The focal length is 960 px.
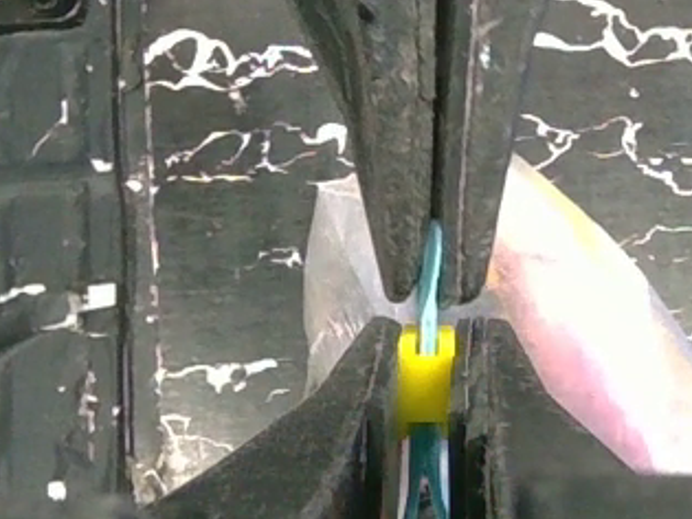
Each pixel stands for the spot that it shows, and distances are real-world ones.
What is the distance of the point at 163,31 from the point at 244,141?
60 millimetres

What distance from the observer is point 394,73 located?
0.366 ft

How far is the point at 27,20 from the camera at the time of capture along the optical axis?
1.350ft

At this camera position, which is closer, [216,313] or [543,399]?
[543,399]

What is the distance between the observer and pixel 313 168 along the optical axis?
400 millimetres

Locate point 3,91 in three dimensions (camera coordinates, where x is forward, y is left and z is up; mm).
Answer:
(412, 138, 69)

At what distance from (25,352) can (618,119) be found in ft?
0.849

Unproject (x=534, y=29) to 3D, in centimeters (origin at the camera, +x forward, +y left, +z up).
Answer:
(11.0, -2.3, 2.7)

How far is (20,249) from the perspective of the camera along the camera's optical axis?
397mm

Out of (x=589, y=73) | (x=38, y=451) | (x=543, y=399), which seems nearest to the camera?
(x=543, y=399)

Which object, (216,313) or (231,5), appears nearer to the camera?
(216,313)

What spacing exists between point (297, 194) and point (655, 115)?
0.520 feet

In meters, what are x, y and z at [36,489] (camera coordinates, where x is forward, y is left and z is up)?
(0.378, 0.113, -0.085)

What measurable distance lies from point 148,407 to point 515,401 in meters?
0.295

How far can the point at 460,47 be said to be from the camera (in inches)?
4.31

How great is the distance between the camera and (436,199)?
123 mm

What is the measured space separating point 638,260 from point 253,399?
16.6 cm

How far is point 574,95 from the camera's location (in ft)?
1.328

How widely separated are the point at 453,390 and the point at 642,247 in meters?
0.288

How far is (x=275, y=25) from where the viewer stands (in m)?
0.414

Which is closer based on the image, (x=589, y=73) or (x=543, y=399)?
(x=543, y=399)

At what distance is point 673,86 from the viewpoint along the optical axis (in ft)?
1.327

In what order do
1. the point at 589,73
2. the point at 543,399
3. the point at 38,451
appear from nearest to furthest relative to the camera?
1. the point at 543,399
2. the point at 38,451
3. the point at 589,73
